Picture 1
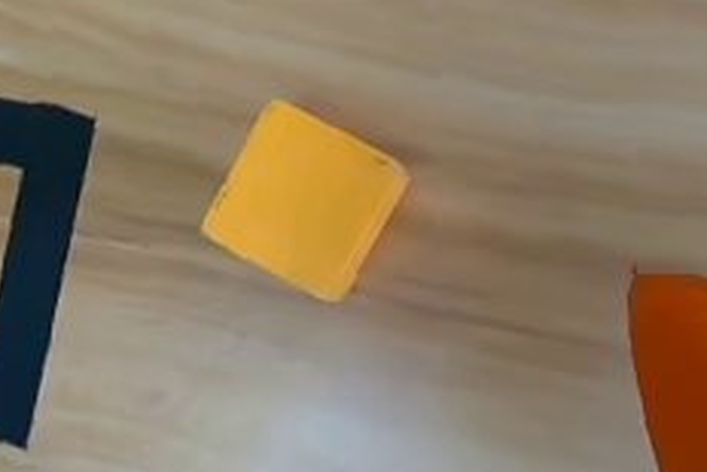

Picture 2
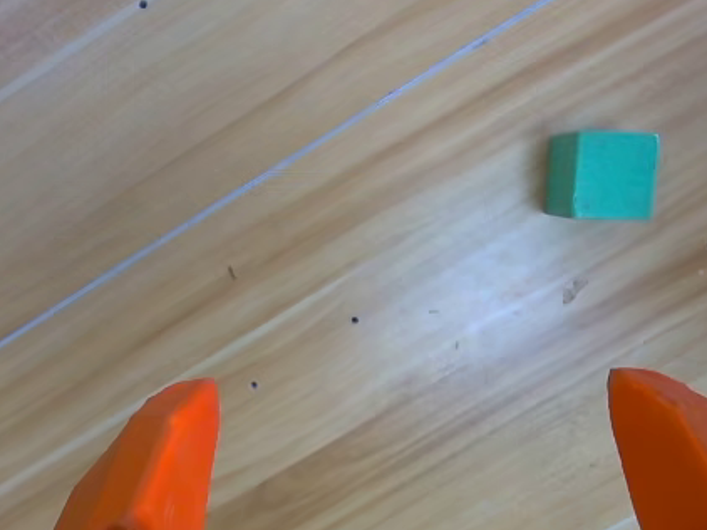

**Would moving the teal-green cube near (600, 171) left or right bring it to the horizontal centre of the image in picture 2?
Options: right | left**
left

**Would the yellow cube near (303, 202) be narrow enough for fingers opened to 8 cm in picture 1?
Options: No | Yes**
Yes

